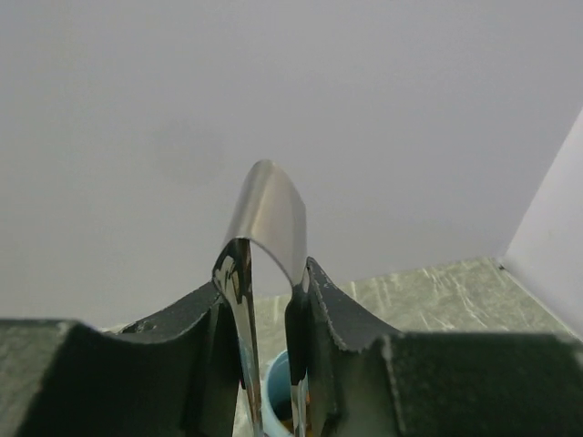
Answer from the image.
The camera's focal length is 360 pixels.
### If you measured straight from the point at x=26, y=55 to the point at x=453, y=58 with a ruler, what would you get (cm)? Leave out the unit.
50.3

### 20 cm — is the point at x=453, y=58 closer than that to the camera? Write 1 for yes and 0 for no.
0

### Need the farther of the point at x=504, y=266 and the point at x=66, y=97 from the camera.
point at x=504, y=266

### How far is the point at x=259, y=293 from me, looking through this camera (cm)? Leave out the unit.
62.8

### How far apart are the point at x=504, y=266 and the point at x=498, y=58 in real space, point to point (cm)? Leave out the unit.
47.3

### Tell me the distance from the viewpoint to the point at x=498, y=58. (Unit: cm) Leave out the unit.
50.1

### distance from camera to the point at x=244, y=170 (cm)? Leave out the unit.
48.8

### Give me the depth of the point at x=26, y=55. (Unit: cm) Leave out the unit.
34.8

